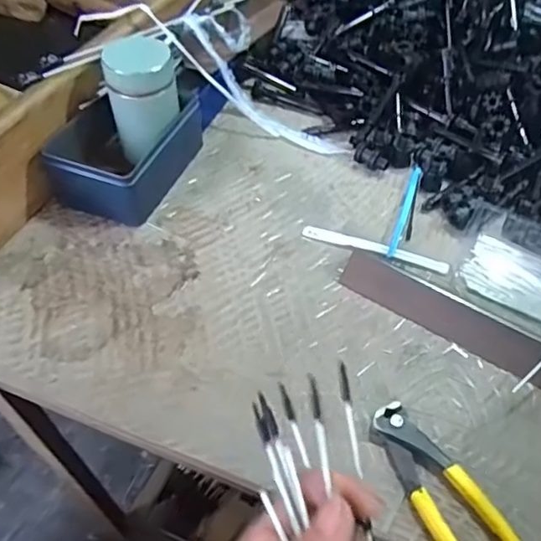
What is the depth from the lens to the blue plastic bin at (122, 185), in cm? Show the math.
Opposite edges: (40, 153), (197, 153)
True size across the line of sight ≈ 15.7 cm
Apparent size = 197 − 40 = 157 px
Focal length ≈ 570 px
Depth = focal length × true size / apparent size = 570 × 15.7 / 157 = 57.0 cm
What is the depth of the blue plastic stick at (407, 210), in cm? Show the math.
Opposite edges: (420, 166), (392, 258)
True size across the line of sight ≈ 9.5 cm
Apparent size = √((420 − 392)² + (258 − 166)²) = 96 px
Depth = focal length × true size / apparent size = 570 × 9.5 / 96 = 56.4 cm
